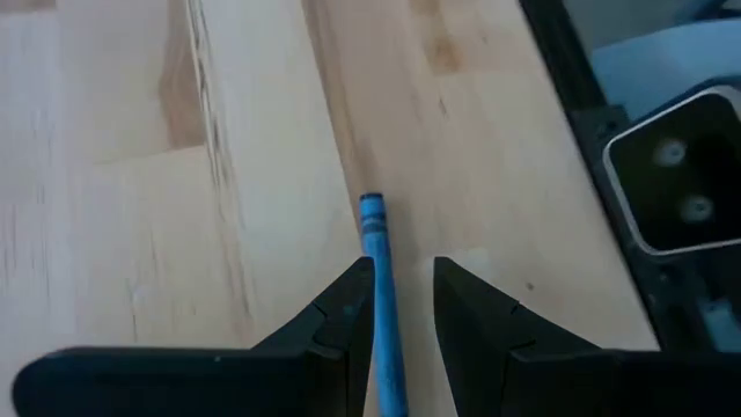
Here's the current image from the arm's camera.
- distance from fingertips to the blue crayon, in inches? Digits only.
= 0.7
